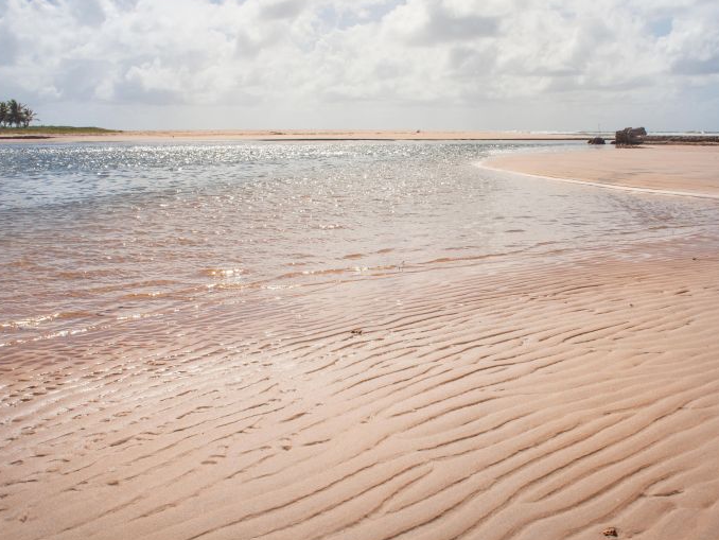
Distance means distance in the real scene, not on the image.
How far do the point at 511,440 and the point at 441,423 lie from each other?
1.67 ft

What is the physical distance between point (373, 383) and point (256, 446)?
1251mm

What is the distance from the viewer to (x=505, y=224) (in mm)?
13313

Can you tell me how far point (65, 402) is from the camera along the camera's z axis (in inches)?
174

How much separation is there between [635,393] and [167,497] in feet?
11.6

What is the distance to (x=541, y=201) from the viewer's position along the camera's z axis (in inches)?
692

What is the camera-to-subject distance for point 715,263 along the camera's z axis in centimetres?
856

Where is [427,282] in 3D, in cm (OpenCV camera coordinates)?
(107, 20, 799)

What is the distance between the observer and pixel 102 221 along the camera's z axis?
14737 mm

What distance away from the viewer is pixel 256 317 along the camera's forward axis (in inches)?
259

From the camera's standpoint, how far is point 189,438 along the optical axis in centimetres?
374

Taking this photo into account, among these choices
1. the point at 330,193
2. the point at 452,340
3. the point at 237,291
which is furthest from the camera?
the point at 330,193

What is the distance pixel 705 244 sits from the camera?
33.4 feet

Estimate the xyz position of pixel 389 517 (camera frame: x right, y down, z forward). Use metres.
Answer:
(0.17, 1.37, 2.86)

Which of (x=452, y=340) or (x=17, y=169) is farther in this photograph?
(x=17, y=169)

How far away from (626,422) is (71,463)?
12.7 feet

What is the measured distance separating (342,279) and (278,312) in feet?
6.31

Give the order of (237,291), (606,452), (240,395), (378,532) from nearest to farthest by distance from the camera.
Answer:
1. (378,532)
2. (606,452)
3. (240,395)
4. (237,291)

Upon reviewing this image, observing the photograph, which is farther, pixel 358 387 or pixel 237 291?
pixel 237 291

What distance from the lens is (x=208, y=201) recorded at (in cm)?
1913

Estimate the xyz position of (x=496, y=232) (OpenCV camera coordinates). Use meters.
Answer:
(3.29, -0.89, 12.24)

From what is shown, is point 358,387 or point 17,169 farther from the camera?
point 17,169

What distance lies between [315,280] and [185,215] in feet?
28.4
